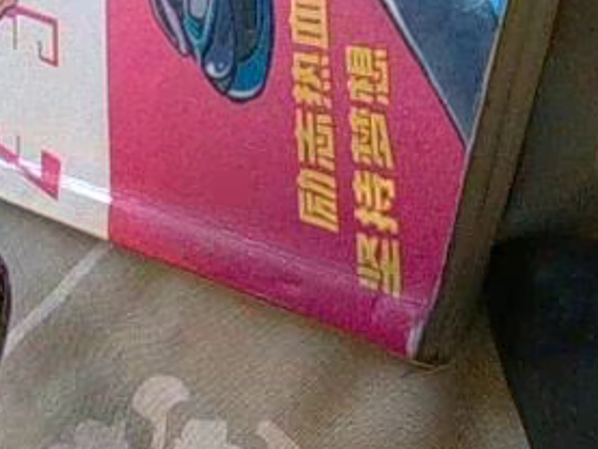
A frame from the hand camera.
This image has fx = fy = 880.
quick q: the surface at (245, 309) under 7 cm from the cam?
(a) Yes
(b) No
b
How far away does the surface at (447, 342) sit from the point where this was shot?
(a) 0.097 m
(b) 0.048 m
a
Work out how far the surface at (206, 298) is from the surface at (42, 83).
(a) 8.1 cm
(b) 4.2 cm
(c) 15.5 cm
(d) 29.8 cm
b
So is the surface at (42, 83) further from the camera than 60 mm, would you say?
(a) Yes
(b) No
a
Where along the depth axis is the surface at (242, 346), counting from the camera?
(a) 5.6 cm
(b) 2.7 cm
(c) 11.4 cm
c
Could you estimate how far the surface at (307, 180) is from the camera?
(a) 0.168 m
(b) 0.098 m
b
